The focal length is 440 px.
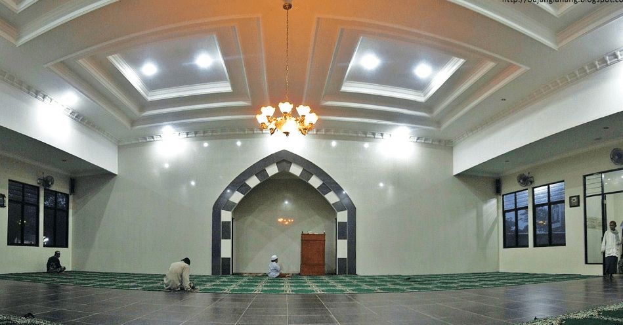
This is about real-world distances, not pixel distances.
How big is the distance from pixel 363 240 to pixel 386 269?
30.3 inches

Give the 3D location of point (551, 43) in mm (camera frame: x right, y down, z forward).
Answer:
(2988, -1490, 5457)

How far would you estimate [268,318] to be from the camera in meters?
3.73

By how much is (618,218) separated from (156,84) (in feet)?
27.6

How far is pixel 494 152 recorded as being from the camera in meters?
8.33

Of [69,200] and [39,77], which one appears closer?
[39,77]

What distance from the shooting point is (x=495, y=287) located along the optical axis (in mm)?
6066

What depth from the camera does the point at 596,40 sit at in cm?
530

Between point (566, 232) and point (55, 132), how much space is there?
949 centimetres

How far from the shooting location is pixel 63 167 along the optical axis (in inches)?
370

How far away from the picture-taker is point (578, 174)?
26.9 feet

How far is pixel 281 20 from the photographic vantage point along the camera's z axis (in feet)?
17.7

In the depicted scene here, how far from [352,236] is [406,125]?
2.57 meters

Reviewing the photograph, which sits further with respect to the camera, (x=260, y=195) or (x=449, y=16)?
(x=260, y=195)

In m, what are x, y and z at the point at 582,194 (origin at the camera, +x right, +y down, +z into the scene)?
(4.98, 0.59, 8.04)

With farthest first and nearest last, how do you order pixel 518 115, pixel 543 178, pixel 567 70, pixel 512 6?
pixel 543 178, pixel 518 115, pixel 567 70, pixel 512 6

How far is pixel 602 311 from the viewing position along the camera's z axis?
3758mm

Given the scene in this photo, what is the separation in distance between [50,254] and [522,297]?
905cm

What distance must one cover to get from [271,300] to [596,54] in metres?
5.10

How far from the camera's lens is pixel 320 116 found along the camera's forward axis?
28.5ft

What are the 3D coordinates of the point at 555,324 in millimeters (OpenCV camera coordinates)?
(1798, 1189, 3223)

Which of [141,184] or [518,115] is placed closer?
[518,115]

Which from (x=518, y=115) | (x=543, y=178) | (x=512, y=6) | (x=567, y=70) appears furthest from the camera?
(x=543, y=178)
